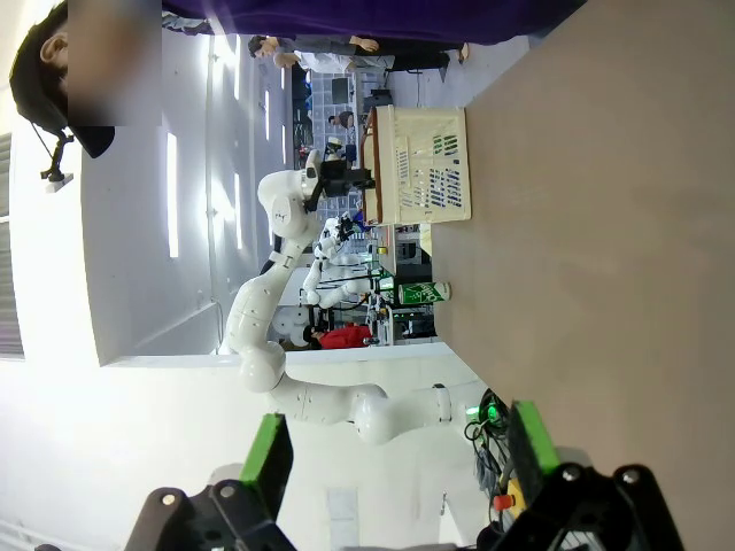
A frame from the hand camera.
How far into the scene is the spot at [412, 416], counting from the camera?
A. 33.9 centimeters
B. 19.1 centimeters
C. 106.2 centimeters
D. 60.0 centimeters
C
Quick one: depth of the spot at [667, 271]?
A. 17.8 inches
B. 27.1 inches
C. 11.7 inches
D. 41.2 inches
C
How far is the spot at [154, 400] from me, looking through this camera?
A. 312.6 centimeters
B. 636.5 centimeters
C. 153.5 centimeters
C
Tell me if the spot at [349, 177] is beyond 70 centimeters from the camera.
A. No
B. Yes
B
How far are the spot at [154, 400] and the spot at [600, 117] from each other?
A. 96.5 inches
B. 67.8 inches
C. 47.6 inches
B
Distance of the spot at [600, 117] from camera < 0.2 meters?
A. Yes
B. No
B
